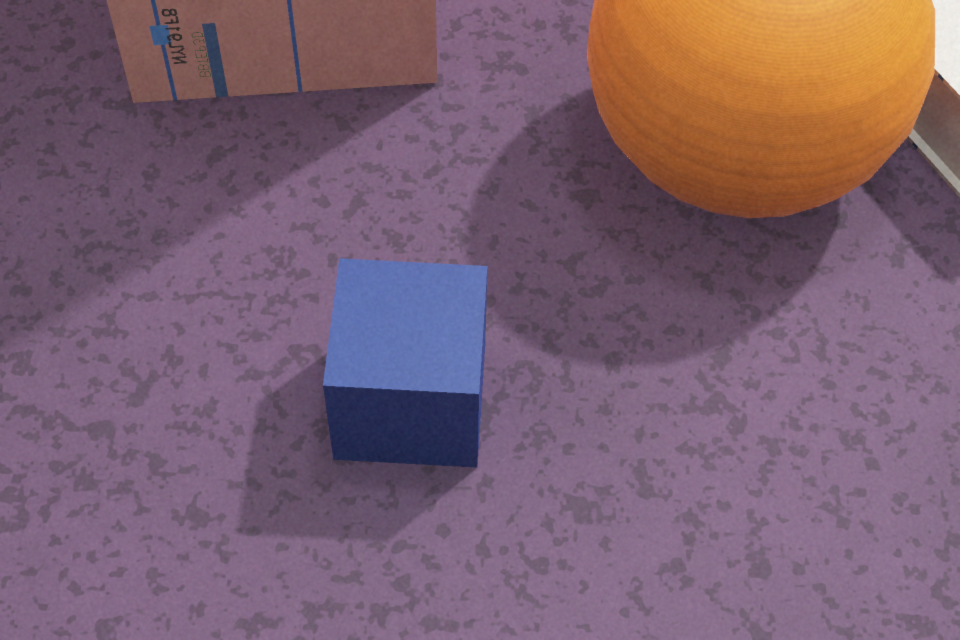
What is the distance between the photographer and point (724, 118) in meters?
0.27

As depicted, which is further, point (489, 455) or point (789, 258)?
point (789, 258)

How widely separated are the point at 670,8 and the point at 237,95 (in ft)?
0.33

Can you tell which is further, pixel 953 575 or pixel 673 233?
pixel 673 233

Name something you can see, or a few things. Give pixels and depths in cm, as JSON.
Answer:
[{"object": "block", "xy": [406, 362], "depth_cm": 26.0}]

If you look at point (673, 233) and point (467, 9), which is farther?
point (467, 9)

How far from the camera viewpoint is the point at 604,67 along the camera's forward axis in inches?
11.20

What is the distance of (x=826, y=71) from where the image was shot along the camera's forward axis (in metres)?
0.27

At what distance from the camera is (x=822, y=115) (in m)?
0.27

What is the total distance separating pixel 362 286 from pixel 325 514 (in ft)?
0.13

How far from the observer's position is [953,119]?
1.010ft

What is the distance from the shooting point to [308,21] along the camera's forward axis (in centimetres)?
30.9

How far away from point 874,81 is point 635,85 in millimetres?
41

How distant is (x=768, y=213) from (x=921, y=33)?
42 mm

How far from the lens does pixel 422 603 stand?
264 mm

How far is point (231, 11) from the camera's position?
30.4 cm

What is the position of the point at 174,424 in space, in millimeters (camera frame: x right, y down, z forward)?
(-55, 19, 283)

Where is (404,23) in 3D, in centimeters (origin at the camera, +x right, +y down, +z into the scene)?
(-1.5, -5.9, 31.2)
